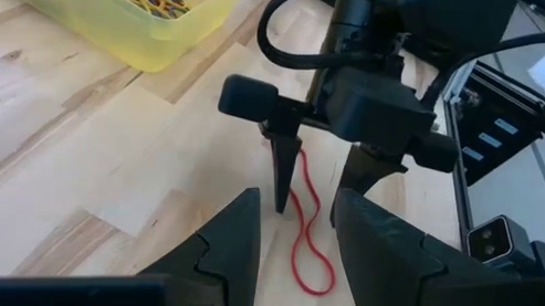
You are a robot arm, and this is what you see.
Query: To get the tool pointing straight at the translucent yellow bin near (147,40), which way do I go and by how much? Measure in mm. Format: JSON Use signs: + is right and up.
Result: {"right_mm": -116, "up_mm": 32}
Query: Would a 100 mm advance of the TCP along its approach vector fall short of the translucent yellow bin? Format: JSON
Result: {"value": true}
